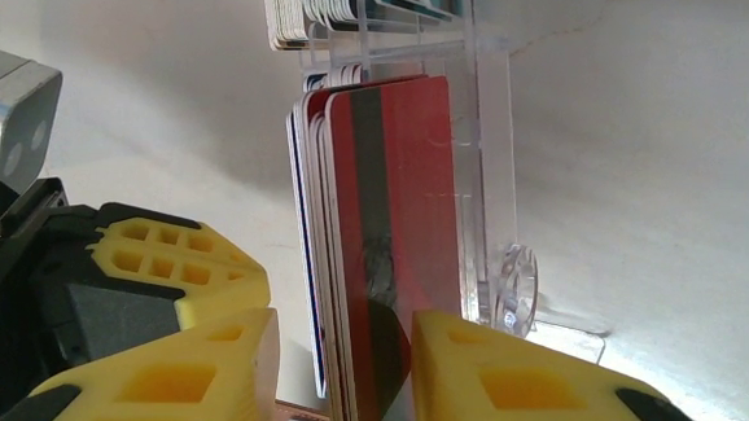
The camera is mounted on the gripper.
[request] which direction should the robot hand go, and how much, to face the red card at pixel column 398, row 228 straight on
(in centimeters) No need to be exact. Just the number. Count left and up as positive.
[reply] [-1, 2]
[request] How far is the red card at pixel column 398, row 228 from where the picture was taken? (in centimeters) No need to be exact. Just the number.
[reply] 9
